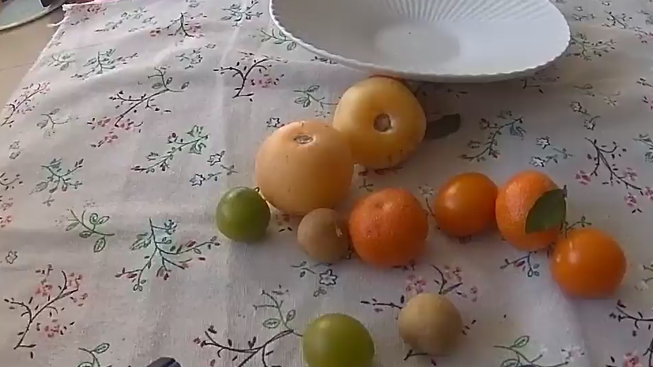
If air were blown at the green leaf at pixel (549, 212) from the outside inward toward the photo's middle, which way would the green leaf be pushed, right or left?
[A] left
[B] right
A
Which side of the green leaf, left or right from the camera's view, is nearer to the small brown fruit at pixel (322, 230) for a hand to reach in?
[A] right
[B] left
B
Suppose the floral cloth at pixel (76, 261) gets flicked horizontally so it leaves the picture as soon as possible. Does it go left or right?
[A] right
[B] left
B
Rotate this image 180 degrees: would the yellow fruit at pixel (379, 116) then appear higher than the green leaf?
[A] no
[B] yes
A
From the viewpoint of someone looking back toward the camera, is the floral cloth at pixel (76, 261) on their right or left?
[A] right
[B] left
A
